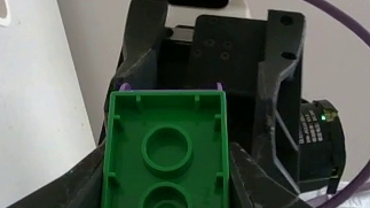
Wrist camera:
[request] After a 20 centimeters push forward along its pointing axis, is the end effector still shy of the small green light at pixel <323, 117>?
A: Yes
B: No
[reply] B
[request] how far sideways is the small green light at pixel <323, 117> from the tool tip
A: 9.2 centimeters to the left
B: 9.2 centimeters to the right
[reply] B
